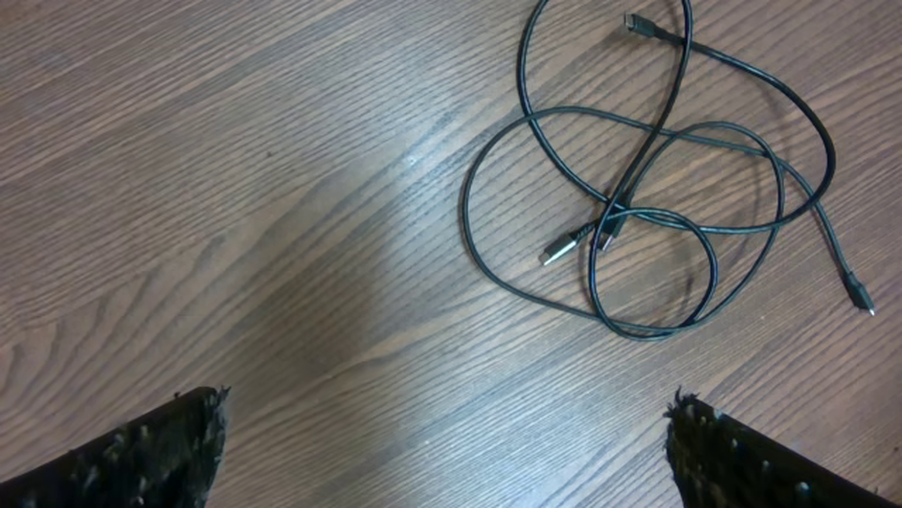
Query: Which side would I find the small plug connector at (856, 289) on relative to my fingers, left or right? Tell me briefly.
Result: Right, no doubt.
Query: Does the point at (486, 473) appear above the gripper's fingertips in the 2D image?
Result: No.
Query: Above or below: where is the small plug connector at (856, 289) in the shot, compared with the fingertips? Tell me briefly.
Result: The small plug connector at (856, 289) appears above the fingertips in the shot.
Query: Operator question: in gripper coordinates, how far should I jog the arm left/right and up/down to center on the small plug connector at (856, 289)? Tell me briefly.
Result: The gripper should go 0.329 m right and 0.116 m down.
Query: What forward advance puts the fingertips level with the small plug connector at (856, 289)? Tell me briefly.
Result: 0.250 m ahead.
